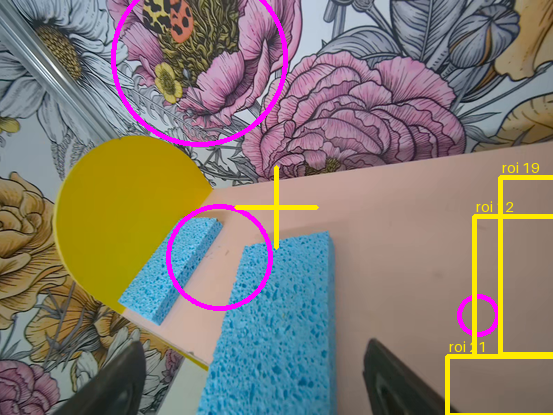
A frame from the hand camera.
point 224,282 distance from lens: 21.0 cm
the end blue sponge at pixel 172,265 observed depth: 23.7 cm
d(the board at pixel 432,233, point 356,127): 23.4 cm
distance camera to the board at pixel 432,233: 16.4 cm
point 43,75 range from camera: 44.4 cm
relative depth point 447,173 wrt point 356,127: -16.8 cm
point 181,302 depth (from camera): 21.5 cm
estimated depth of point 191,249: 24.4 cm
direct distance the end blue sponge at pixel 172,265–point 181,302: 4.1 cm
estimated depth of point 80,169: 21.6 cm
